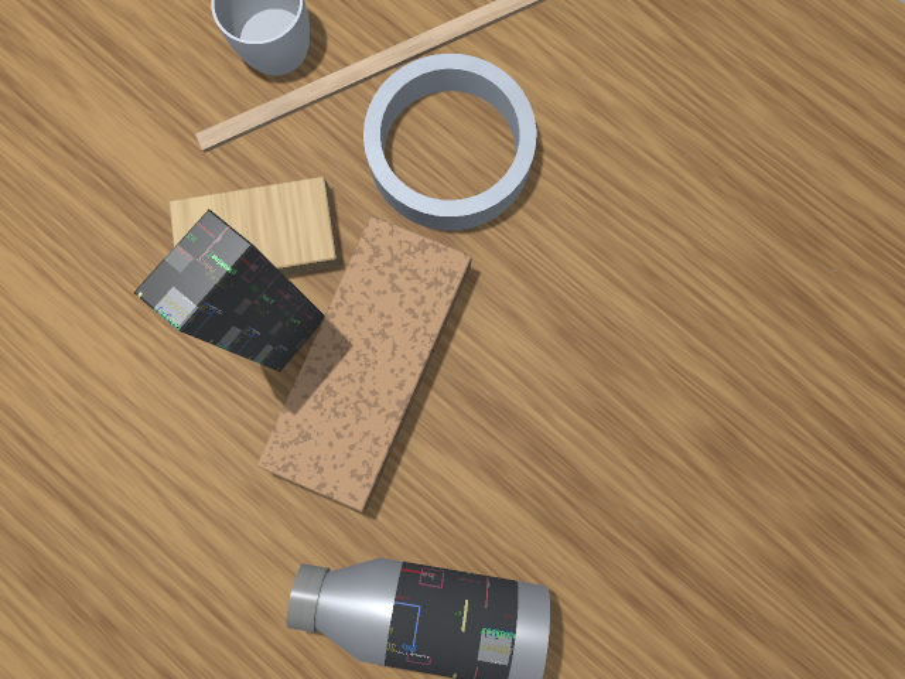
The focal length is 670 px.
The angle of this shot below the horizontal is 81 deg.
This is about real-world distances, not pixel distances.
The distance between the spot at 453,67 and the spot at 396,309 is 139mm.
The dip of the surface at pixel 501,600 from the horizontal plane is 47 deg.
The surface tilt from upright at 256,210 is 90 deg.
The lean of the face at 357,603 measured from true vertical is 61 deg.
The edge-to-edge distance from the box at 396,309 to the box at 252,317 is 4mm.
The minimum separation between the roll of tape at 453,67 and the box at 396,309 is 12mm.
